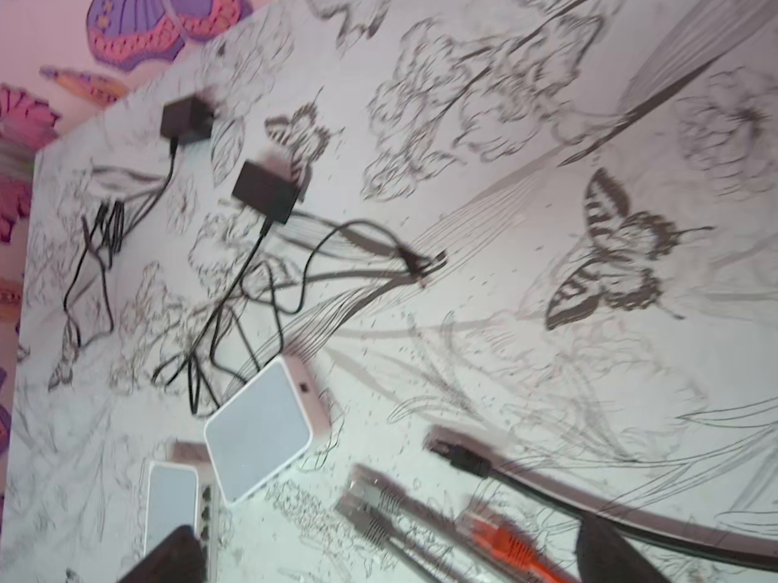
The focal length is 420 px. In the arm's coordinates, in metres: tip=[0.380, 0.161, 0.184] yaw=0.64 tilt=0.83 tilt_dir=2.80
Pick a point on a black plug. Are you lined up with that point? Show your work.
Black plug: at (458, 457)
Going straight down, the gripper lands at: (537, 457)
Error right in the picture ≈ -0.043 m
Error up in the picture ≈ -0.001 m
Picture right, in the arm's axes = (cos(yaw), sin(yaw)) = (cos(0.64), sin(0.64)) = (0.802, 0.597)
Picture up, in the arm's axes = (-sin(yaw), cos(yaw)) = (-0.597, 0.802)
Move = error right × picture right + error up × picture up = -0.043 × (0.802, 0.597) + (-0.001) × (-0.597, 0.802) = (-0.034, -0.026) m
Goal = tip + move = (0.380, 0.161) + (-0.034, -0.026) = (0.346, 0.135) m
Length of the move = √((-0.034)² + (-0.026)²) = 0.043 m
Lined up (within 0.02 m)? 0.043 ≥ 0.02, so no
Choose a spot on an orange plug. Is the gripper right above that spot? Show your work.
Orange plug: at (501, 543)
Going straight down, the gripper lands at: (537, 457)
Error right in the picture ≈ -0.021 m
Error up in the picture ≈ -0.044 m
Picture right, in the arm's axes = (cos(yaw), sin(yaw)) = (cos(0.64), sin(0.64)) = (0.802, 0.597)
Picture up, in the arm's axes = (-sin(yaw), cos(yaw)) = (-0.597, 0.802)
Move = error right × picture right + error up × picture up = -0.021 × (0.802, 0.597) + (-0.044) × (-0.597, 0.802) = (0.009, -0.048) m
Goal = tip + move = (0.380, 0.161) + (0.009, -0.048) = (0.389, 0.113) m
Length of the move = √(0.009² + (-0.048)²) = 0.049 m
Lined up (within 0.02 m)? 0.049 ≥ 0.02, so no
